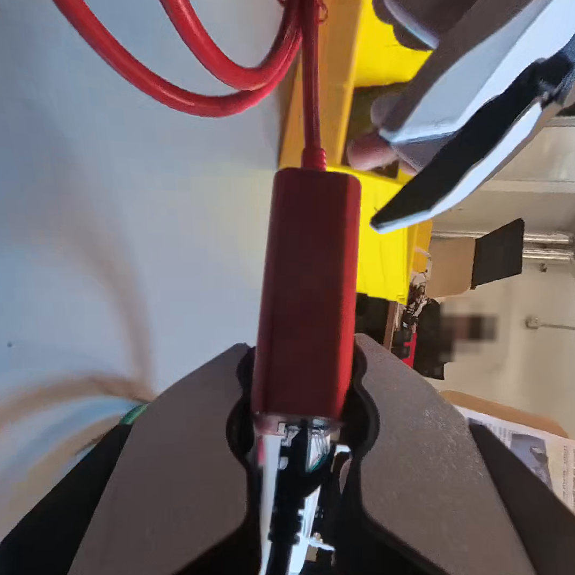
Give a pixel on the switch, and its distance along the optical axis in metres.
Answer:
[308, 285], 0.102 metres

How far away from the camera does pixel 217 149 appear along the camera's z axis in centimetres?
27.0

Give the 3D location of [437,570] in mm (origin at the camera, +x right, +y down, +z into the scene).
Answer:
(22, 43, 56)

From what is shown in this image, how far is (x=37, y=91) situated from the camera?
15.4cm

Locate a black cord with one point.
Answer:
[281, 502]

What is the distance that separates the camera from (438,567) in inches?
2.23

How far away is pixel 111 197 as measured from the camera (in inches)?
7.32

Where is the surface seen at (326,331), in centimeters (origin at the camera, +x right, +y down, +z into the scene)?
(0.9, 1.2, 9.8)

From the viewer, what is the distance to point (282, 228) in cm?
10.7

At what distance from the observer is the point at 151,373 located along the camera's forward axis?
0.212 meters

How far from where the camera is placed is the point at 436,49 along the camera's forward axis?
0.138m

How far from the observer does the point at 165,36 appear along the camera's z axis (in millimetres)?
220
